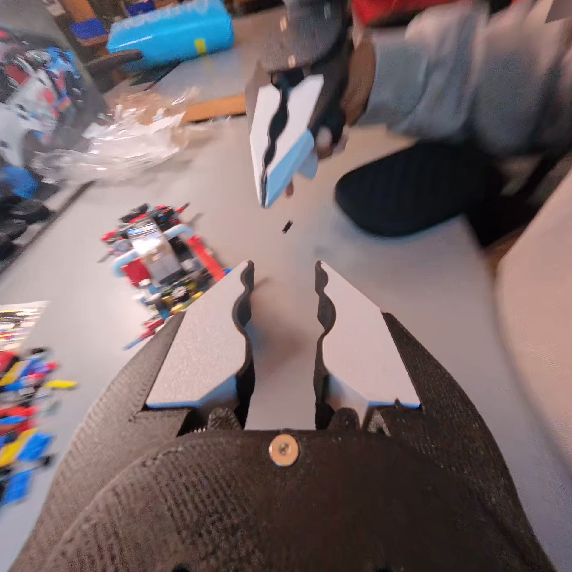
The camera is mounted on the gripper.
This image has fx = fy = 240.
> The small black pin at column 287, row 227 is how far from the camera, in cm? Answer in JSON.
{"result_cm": 28.4}
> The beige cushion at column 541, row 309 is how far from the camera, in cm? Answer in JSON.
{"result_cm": 16.6}
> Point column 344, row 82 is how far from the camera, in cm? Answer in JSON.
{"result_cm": 18.5}
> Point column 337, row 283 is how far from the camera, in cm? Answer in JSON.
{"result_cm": 11.1}
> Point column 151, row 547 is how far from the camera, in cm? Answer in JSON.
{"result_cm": 3.8}
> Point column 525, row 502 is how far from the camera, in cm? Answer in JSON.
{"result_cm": 13.2}
